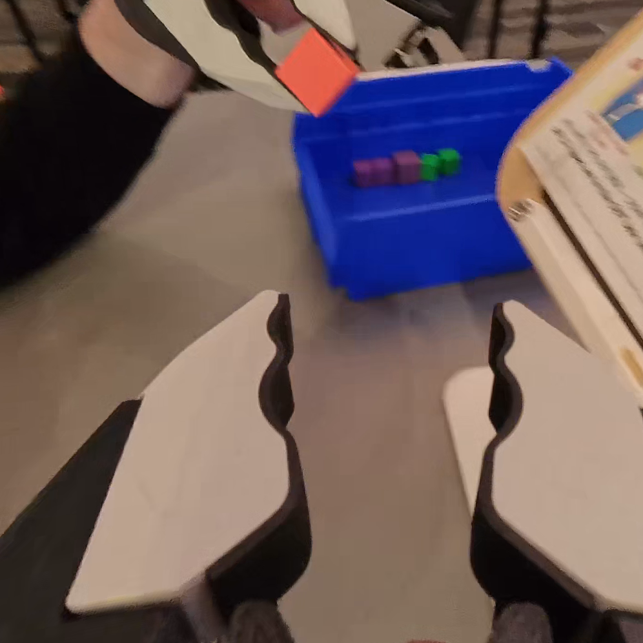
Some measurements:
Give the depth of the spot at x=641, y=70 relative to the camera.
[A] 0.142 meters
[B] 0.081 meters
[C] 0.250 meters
[C] 0.250 meters
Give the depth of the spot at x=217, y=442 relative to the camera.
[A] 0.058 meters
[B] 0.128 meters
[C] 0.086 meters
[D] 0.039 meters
[C] 0.086 meters
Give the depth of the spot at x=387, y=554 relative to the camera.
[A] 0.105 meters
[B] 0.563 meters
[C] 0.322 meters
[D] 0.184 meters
[C] 0.322 meters
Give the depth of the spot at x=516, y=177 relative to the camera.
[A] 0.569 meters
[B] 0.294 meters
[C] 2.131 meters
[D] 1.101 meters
[B] 0.294 meters
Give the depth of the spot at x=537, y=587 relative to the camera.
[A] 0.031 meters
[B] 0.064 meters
[B] 0.064 meters
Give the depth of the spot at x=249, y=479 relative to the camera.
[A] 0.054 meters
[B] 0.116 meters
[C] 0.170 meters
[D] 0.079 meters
[D] 0.079 meters
